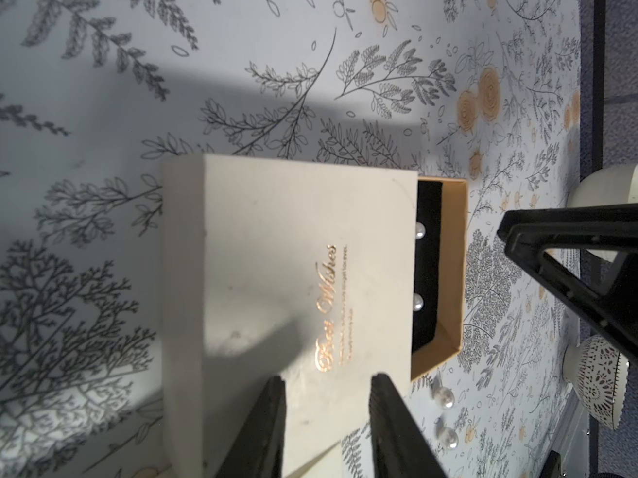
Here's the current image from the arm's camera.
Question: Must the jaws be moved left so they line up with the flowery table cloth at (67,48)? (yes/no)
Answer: Yes.

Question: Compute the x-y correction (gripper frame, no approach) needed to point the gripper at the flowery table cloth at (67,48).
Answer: Left by 6.9 centimeters, then up by 8.3 centimeters.

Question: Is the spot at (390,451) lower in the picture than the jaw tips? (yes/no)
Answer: Yes.

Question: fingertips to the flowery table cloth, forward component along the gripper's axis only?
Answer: 3.5 centimeters.

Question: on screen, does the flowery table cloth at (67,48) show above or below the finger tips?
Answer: Above.

